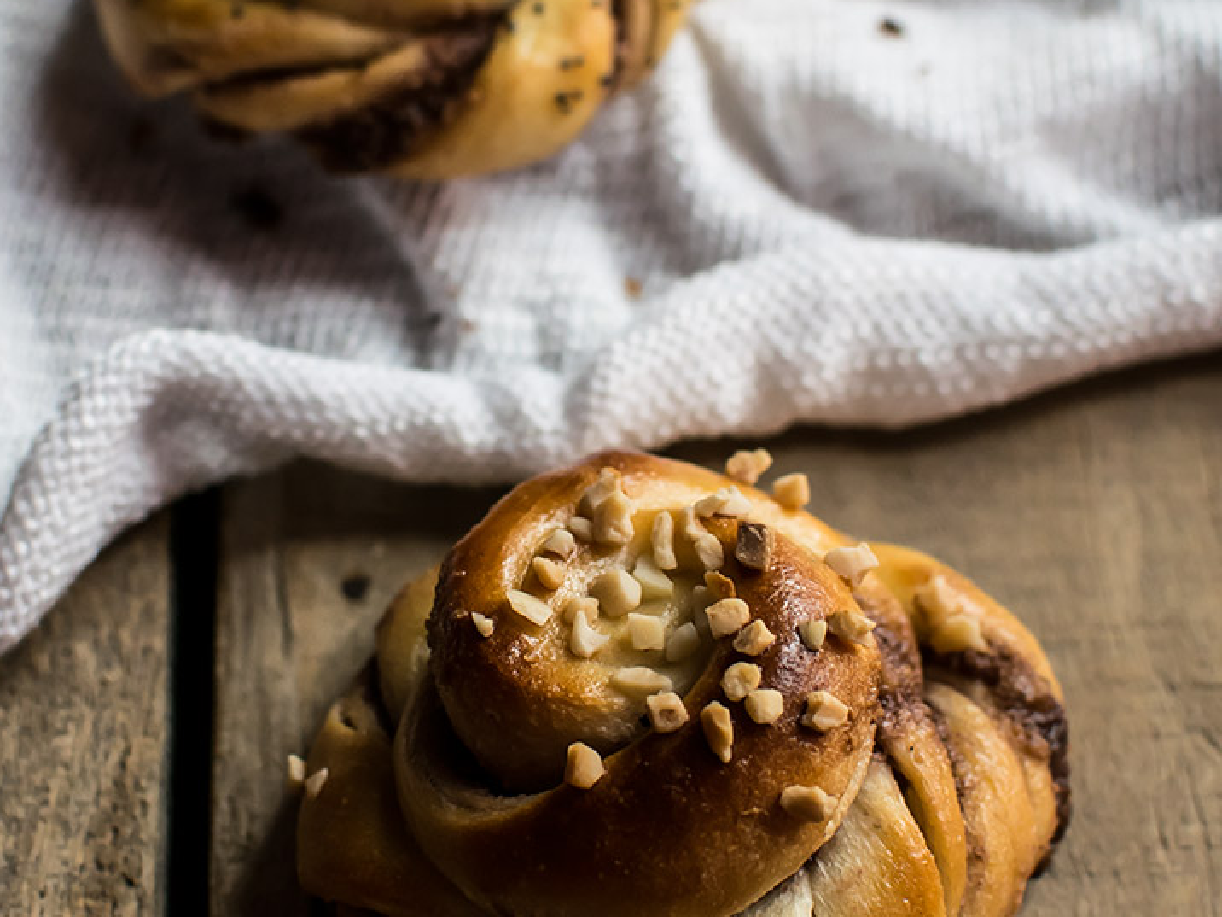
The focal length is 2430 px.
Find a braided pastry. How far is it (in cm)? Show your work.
Pixel: (680, 800)
Opposite edges: (306, 885), (1060, 707)
Apparent span = √((1060 - 306)² + (885 - 707)²) = 775 px
True span ≈ 9.5 cm
Distance = focal length × true span / apparent span = 2430 × 9.5 / 775 = 29.8 cm
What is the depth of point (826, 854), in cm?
29.9
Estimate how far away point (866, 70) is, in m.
0.379
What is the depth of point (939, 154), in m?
0.376
